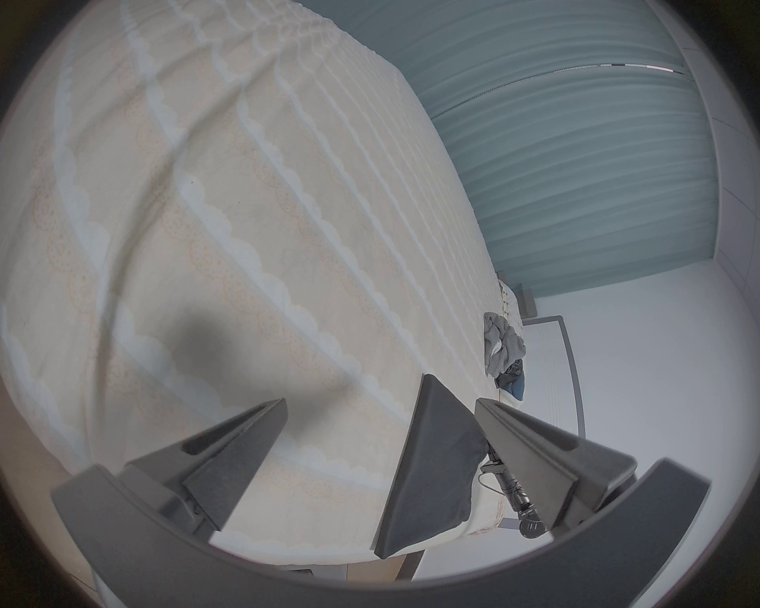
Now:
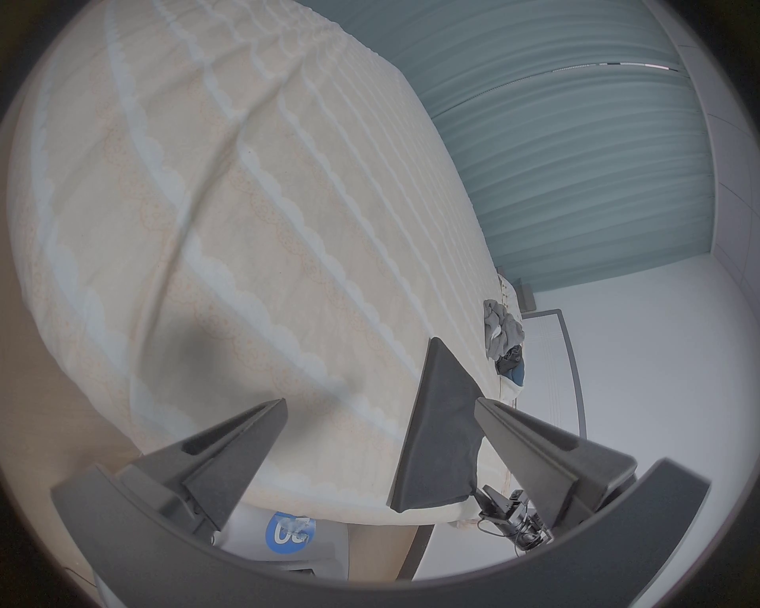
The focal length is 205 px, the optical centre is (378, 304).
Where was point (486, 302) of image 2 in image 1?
[486, 315]
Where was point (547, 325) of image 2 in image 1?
[548, 332]
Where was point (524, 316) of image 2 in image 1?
[525, 323]
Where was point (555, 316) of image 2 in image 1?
[556, 323]
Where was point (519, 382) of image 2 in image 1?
[519, 397]
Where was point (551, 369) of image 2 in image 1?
[552, 377]
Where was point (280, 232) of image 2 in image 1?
[229, 288]
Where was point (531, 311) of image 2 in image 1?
[532, 317]
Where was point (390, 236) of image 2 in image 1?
[377, 265]
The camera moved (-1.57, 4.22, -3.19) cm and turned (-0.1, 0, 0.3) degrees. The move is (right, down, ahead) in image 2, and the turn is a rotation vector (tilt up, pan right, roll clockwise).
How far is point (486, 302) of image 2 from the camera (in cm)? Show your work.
Match in image 1: (486, 315)
Lens distortion: too large to triangulate
Estimated depth: about 68.9 cm
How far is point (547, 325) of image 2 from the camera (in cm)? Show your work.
Match in image 1: (548, 332)
Lens distortion: too large to triangulate
Estimated depth: about 132.5 cm
